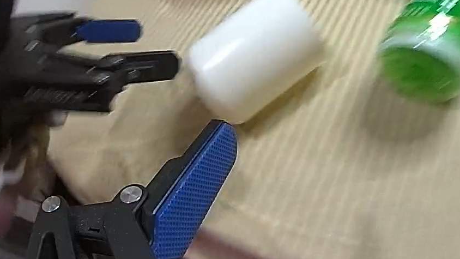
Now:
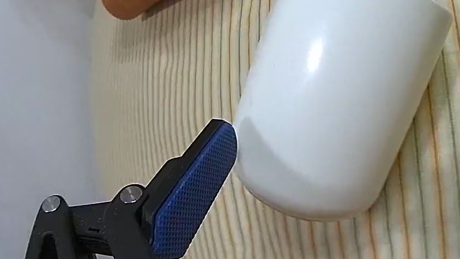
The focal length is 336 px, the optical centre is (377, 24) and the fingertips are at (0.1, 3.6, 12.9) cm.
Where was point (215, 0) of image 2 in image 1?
out of view
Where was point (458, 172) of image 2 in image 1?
[295, 140]
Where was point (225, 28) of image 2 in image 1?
[216, 11]
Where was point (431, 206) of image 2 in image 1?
[270, 153]
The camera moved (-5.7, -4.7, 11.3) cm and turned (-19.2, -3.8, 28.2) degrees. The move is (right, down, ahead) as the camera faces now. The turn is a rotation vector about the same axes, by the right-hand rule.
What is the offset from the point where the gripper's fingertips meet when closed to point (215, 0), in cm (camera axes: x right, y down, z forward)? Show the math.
Same point in image 1: out of view, so can't triangulate
Estimated depth ~ 23.0 cm
Right of the camera ~ -12.2 cm
Down from the camera ~ -1.8 cm
Offset = (right, down, depth) - fingertips = (-12.2, -1.8, 23.0) - (0.1, 3.6, 12.9) = (-12.3, -5.4, 10.1) cm
Between the fingers? no
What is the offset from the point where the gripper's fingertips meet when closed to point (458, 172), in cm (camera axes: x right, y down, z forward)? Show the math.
Same point in image 1: (295, 140)
Lens distortion: significant, but it mostly cancels in the depth
With the camera's turn undone = (295, 140) rotated by (19.2, 3.8, -28.2) degrees = (356, 44)
Shift in y = 44 - 172 = -128 px
Pixels from centre = 44 - 24 = 20 px
Depth = (focal length * move down - pixels from centre * move ahead) / shift = (336 * (-4.7) - 20 * 11.3) / (-128) = (-1579.2 - 226) / (-128) = -1805.2 / (-128) = 14.1 cm
Right of the camera ~ 3.7 cm
Down from the camera ~ 6.8 cm
Offset = (right, down, depth) - fingertips = (3.7, 6.8, 14.1) - (0.1, 3.6, 12.9) = (3.6, 3.2, 1.2) cm
Between the fingers? no
